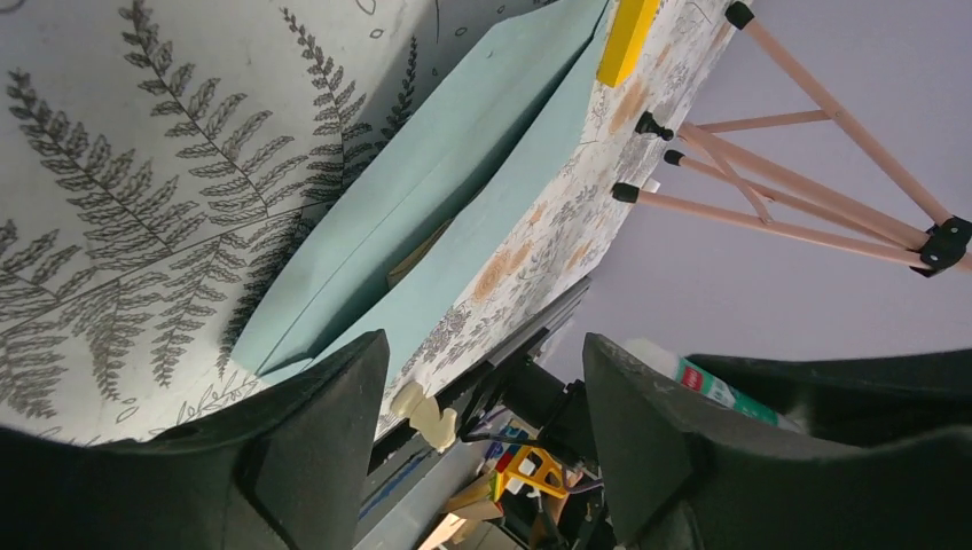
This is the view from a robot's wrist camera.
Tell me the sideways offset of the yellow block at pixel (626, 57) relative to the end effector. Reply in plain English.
Should be 7.6 cm right.

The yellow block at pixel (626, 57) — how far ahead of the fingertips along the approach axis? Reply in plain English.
17.9 cm.

